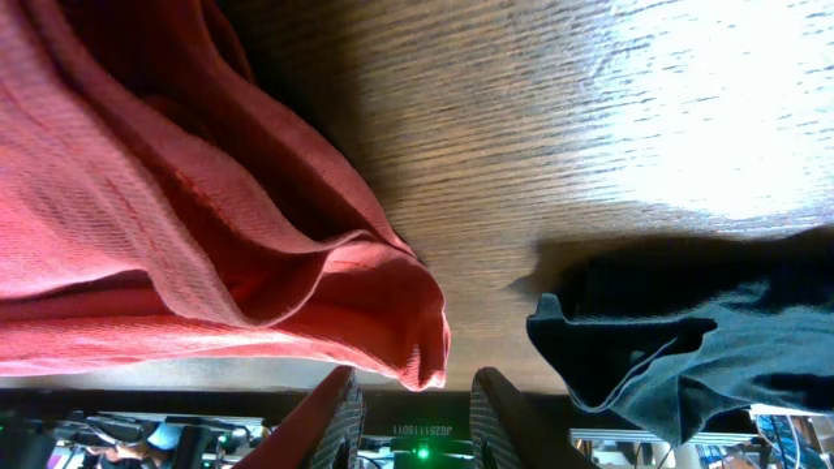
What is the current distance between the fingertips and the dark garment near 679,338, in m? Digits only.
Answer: 0.097
